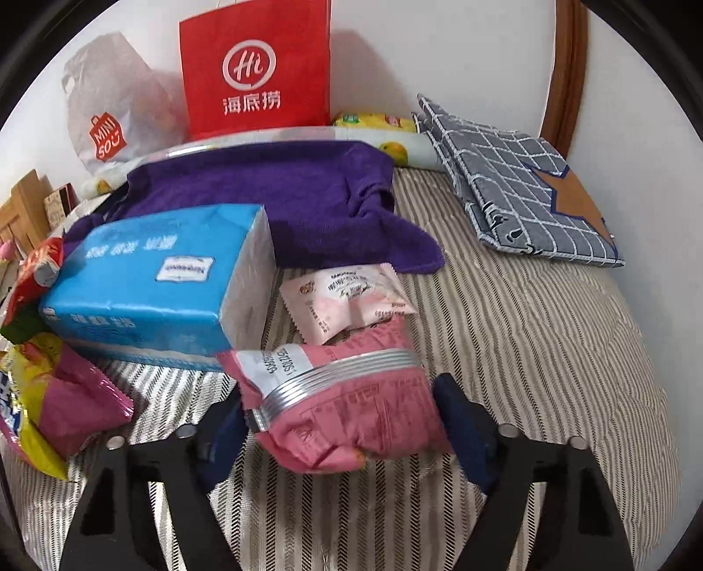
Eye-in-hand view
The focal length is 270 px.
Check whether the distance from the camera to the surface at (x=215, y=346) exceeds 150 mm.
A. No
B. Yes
A

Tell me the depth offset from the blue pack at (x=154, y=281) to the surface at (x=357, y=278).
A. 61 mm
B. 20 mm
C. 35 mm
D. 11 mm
A

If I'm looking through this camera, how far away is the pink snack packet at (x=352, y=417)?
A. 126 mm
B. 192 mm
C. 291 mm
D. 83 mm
D

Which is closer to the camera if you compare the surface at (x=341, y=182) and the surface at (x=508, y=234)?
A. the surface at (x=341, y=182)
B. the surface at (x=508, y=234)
B

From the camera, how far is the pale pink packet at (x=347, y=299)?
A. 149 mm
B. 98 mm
A

